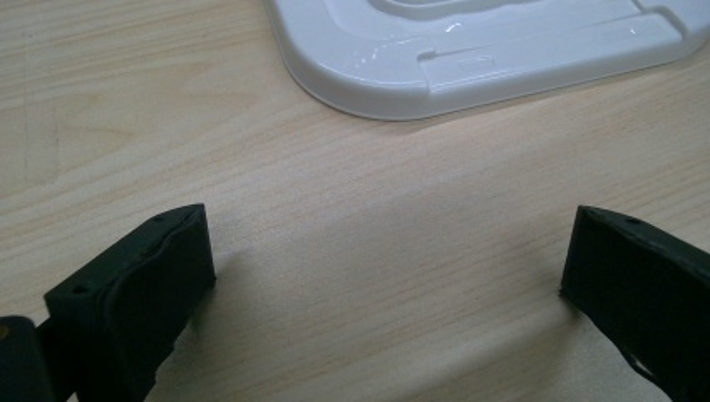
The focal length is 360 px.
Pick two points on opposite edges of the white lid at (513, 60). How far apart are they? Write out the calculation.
True size ≈ 13.7 cm
Edge pixels: (285, 60), (670, 60)
Apparent size = 670 - 285 = 385 px
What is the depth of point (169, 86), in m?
0.128
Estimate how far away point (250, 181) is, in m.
0.112
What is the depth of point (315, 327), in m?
0.093
